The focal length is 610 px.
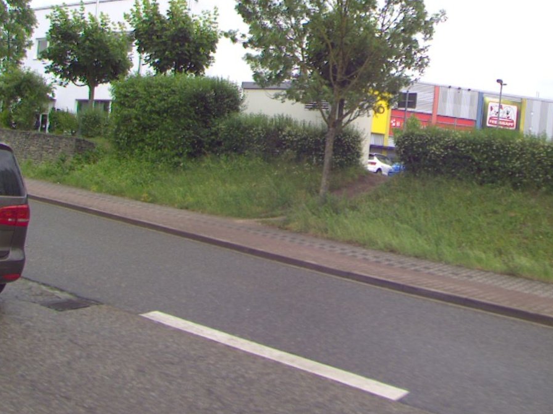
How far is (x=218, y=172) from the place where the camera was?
19.4 m

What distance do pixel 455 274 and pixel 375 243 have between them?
2659 mm

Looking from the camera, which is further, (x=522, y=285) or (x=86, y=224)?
(x=86, y=224)

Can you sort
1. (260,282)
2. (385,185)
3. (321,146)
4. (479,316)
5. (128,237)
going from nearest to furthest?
(479,316) < (260,282) < (128,237) < (385,185) < (321,146)

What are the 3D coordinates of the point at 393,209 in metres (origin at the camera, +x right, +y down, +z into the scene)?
(2.94, 0.06, 14.92)

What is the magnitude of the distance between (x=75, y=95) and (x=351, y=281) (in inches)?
1341

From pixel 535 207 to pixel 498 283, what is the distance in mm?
4631

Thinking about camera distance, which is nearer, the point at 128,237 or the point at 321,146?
the point at 128,237

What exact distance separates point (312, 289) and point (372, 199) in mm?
7484

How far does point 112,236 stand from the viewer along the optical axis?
1191 cm

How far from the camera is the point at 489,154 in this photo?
49.0 ft

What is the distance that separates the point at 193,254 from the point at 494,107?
2609 inches

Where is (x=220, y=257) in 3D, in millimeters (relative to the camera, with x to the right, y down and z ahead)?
(-931, 834, 10727)

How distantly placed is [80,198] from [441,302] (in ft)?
39.2

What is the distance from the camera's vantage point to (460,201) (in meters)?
14.7

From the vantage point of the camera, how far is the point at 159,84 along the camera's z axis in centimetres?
2112

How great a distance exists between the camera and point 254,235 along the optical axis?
13.4 m

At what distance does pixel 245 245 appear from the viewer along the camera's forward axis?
38.6ft

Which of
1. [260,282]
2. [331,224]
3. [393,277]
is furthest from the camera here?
[331,224]

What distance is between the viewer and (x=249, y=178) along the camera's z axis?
18.6 m

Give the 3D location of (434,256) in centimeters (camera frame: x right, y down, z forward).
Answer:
(319, 97, 1200)

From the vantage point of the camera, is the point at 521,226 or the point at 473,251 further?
the point at 521,226

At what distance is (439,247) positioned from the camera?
13.0m
